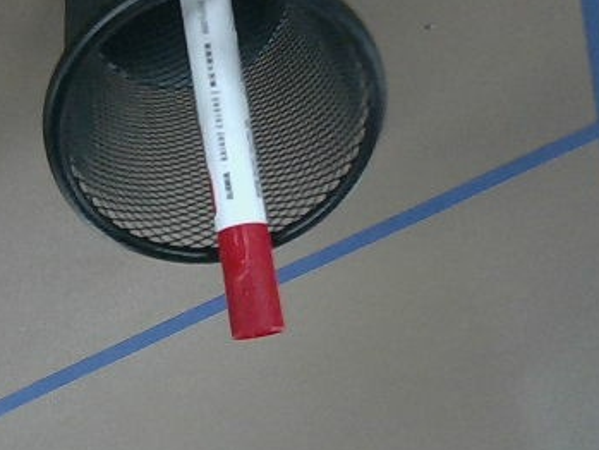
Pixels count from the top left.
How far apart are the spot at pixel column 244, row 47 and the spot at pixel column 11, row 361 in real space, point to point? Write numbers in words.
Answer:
eight inches
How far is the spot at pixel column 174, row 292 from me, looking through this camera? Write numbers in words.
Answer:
sixteen inches
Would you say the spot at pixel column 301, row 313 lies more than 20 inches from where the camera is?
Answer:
no
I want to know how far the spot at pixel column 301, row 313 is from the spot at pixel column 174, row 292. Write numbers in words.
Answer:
three inches
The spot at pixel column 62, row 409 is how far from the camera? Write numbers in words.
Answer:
seventeen inches
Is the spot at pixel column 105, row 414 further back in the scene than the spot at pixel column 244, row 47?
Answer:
yes
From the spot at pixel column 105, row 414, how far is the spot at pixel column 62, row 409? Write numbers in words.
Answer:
one inch
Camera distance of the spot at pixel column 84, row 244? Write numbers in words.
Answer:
fourteen inches
